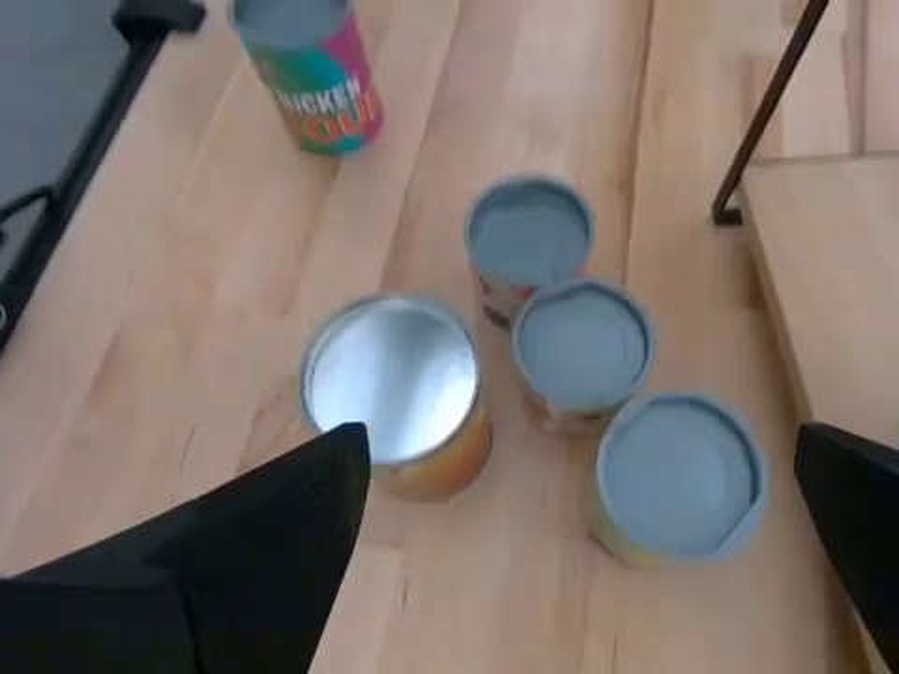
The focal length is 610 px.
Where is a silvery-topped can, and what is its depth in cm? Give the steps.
Location: (300, 36)
Opposite edges: (266, 83), (363, 55)
Apparent span = sqrt((363 - 266)^2 + (83 - 55)^2) = 101 px
Actual span ≈ 5.5 cm
Distance = focal length * actual span / apparent span = 610 * 5.5 / 101 = 33.2 cm
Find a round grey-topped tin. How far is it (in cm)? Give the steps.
Location: (392, 375)
Opposite edges: (320, 331), (465, 418)
Apparent span = sqrt((465 - 320)^2 + (418 - 331)^2) = 169 px
Actual span ≈ 6.5 cm
Distance = focal length * actual span / apparent span = 610 * 6.5 / 169 = 23.5 cm
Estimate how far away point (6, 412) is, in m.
0.316
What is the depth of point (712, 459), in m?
0.236
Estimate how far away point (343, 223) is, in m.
0.366
